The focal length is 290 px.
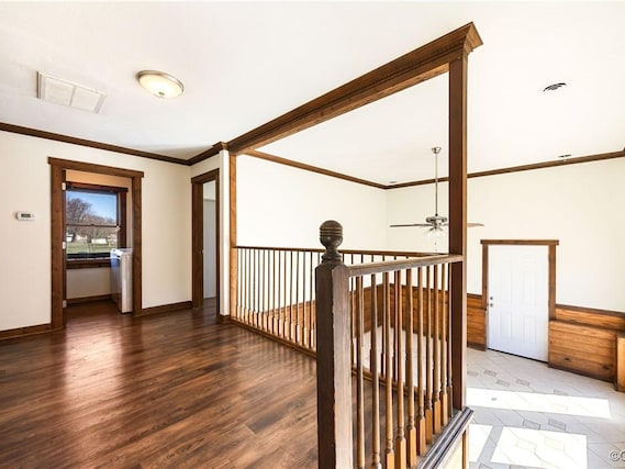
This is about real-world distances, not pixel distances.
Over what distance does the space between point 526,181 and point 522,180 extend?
0.23ft

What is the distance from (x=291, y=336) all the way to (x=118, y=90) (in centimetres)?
281

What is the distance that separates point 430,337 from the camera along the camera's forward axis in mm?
1624

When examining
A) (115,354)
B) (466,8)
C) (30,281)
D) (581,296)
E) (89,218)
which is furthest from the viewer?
(89,218)

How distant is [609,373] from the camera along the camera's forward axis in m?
3.92

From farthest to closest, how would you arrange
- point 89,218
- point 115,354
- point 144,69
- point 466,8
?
1. point 89,218
2. point 115,354
3. point 144,69
4. point 466,8

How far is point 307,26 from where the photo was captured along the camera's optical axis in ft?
5.57

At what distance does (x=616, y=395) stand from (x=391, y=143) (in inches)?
179

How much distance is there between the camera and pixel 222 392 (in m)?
2.16

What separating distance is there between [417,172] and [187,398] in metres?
5.11

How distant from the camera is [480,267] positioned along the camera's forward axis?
212 inches

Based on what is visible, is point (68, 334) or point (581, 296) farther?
point (581, 296)

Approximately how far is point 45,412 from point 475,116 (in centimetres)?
431

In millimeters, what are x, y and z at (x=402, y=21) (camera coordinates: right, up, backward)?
(530, 1240, -1632)

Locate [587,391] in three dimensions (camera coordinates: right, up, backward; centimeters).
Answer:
(382, -218, -376)

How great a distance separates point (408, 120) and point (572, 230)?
364 centimetres

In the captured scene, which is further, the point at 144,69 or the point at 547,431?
the point at 547,431

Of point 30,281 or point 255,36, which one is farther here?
point 30,281

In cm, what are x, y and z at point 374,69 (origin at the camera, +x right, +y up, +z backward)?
(46, 122, -209)

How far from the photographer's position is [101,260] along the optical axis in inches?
227

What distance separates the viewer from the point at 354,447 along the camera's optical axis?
160cm

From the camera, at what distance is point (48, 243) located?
3692 mm

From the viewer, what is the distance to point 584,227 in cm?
428
